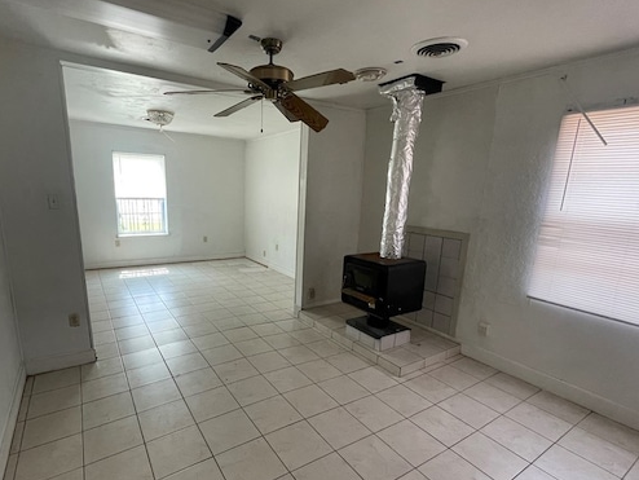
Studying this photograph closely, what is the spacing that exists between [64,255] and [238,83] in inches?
80.1

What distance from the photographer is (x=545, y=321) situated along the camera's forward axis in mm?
2633

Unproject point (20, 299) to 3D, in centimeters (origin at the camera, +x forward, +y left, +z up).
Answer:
(217, 220, -44)

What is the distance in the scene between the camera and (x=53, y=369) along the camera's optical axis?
2312mm

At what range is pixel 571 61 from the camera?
2501 mm

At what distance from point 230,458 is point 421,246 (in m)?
2.58

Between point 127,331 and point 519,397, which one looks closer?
point 519,397

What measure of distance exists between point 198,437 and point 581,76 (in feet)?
11.0

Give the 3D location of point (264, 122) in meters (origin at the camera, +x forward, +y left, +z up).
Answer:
(4.69, 0.80, 1.62)

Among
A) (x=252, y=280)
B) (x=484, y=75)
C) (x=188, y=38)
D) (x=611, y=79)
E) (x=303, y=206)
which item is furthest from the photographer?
(x=252, y=280)

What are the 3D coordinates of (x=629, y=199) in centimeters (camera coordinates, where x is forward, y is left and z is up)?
(228, -189, 23)

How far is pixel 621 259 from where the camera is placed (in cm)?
231

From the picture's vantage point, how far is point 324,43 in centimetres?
216

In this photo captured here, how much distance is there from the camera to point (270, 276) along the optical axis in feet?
17.9

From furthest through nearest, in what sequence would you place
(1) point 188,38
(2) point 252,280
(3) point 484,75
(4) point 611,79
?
(2) point 252,280
(3) point 484,75
(4) point 611,79
(1) point 188,38

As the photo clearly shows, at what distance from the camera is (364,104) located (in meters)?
3.82

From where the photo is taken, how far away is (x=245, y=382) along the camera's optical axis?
2388 mm

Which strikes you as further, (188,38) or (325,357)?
(325,357)

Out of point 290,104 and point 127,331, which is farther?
point 127,331

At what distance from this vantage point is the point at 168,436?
178cm

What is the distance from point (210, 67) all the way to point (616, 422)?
3.80 m

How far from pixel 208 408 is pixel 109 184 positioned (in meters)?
4.67

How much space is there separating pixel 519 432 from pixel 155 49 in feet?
11.3
